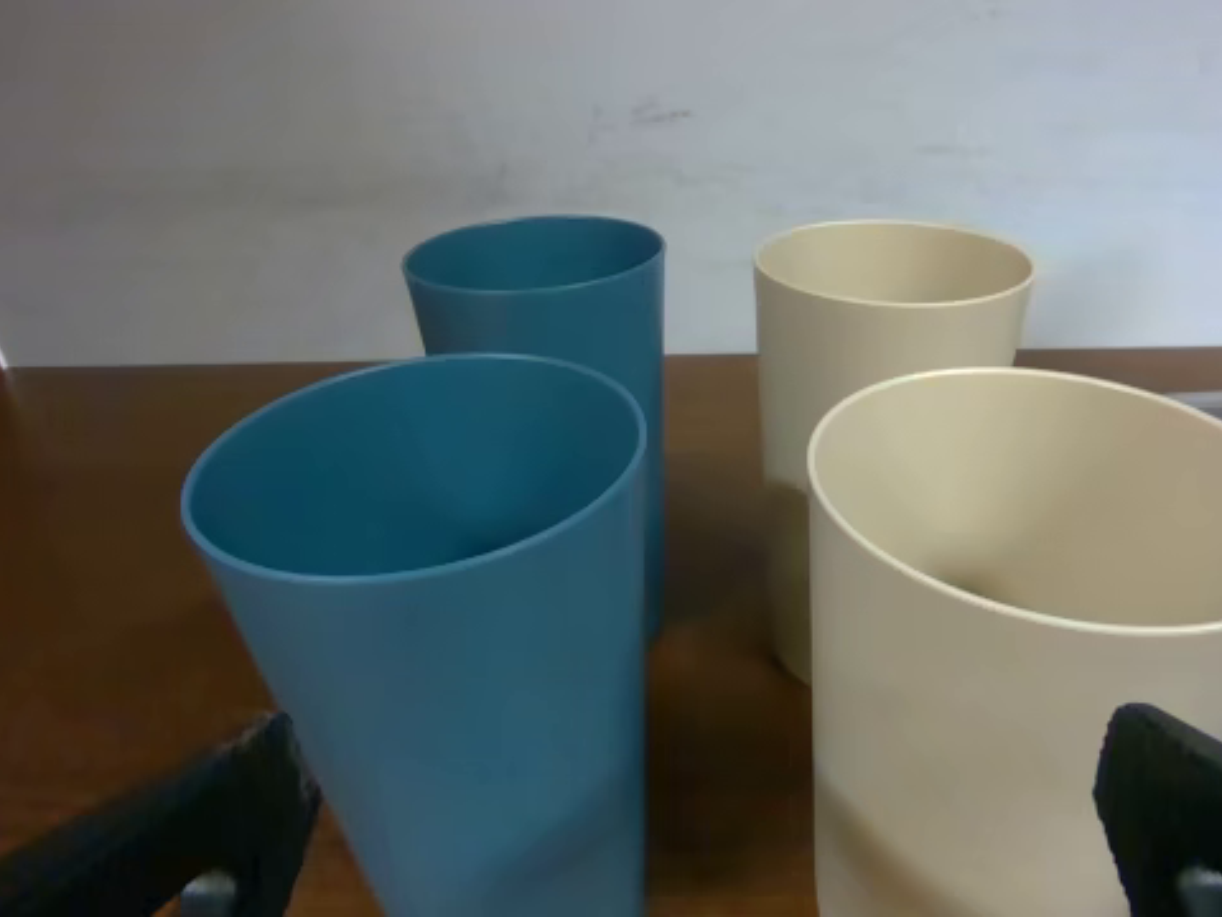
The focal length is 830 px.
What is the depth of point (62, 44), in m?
0.530
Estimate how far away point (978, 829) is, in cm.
14.2
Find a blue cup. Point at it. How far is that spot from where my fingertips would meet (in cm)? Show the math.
Where the fingertips would meet: pixel (704, 753), depth ≈ 9.5 cm
Blue cup: pixel (413, 505), depth ≈ 20.9 cm
Forward = object depth − fingertip depth = 20.9 − 9.5 = 11.4 cm
Right of the fingertips ≈ -7.4 cm
Down from the fingertips ≈ -2.2 cm
Distance = √(forward² + right² + down²) = √(11.4² + (-7.4)² + (-2.2)²) = 13.8 cm
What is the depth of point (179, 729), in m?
0.318
